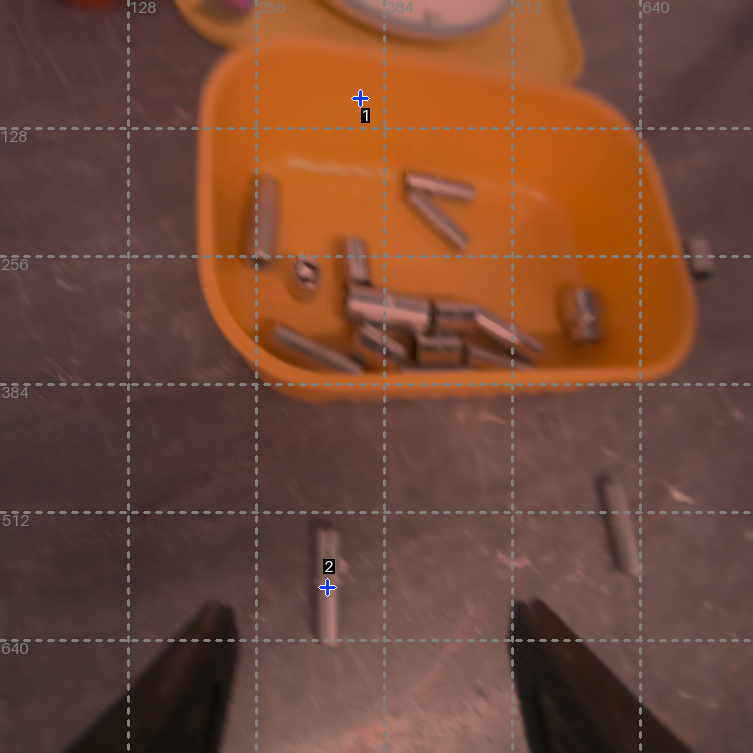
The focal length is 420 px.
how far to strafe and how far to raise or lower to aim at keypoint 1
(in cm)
left: 0.6cm, then up: 11.3cm
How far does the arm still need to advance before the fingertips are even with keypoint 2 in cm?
7.0cm
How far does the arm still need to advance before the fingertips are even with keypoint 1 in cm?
20.4cm
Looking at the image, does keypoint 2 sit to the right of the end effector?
no
